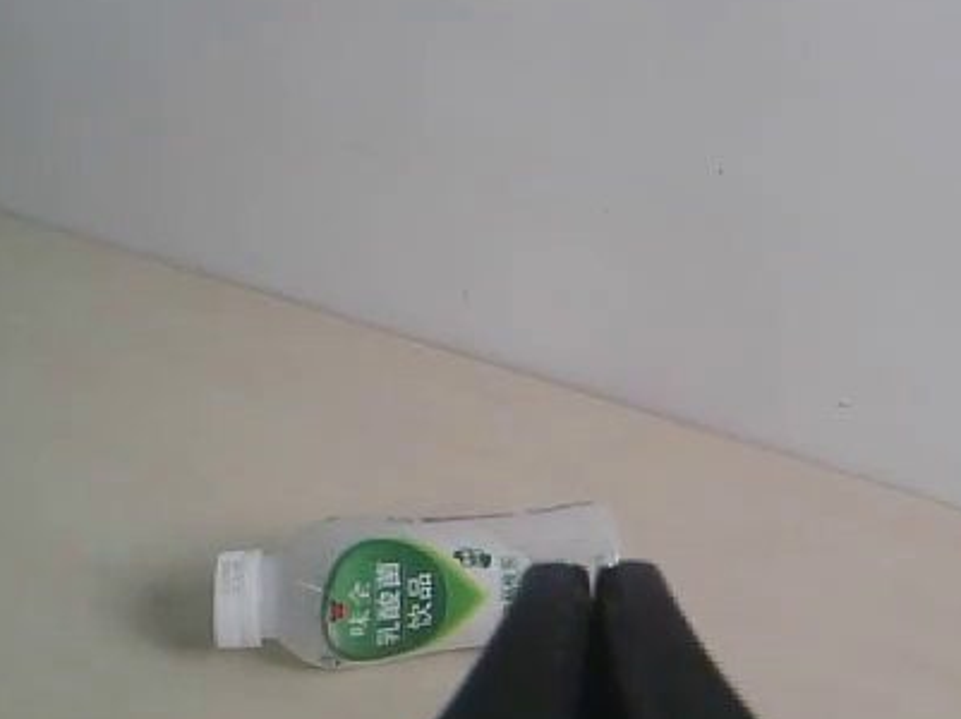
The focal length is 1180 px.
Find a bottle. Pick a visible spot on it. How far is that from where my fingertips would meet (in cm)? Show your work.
Where the fingertips would meet: pixel (580, 634), depth: about 12.0 cm
Bottle: pixel (363, 593), depth: about 49.2 cm
Forward = object depth - fingertip depth = 49.2 - 12.0 = 37.2 cm
Right of the fingertips: about -9.2 cm
Down from the fingertips: about 8.1 cm
Straight-line distance = sqrt(forward^2 + right^2 + down^2) = sqrt(37.2^2 + (-9.2)^2 + 8.1^2) = 39.2 cm
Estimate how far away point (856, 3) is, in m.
0.591
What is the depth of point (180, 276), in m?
0.827
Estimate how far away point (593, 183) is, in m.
0.689
